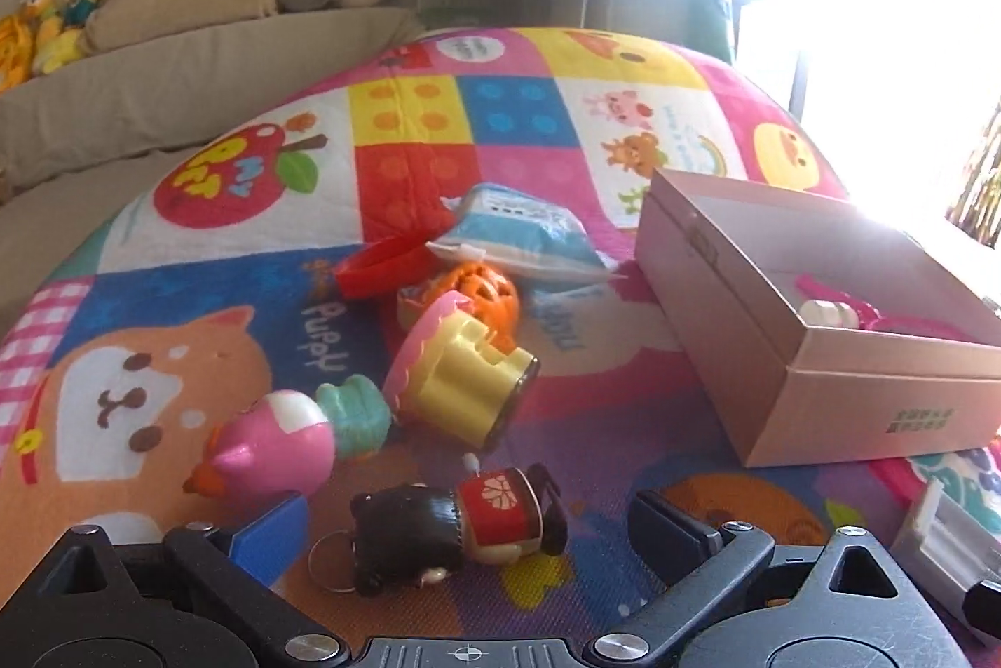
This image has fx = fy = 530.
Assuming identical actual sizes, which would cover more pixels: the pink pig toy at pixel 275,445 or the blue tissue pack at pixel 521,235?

the pink pig toy

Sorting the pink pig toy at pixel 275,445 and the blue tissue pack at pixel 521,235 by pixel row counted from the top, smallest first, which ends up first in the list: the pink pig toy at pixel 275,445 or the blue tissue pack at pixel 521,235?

the blue tissue pack

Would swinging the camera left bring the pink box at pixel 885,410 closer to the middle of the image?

no

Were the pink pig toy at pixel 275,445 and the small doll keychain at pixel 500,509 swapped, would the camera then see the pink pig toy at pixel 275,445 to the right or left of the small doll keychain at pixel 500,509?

right

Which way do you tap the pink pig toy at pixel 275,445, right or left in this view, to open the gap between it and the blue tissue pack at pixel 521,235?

left

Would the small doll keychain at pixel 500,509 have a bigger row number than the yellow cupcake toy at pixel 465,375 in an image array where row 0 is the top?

yes

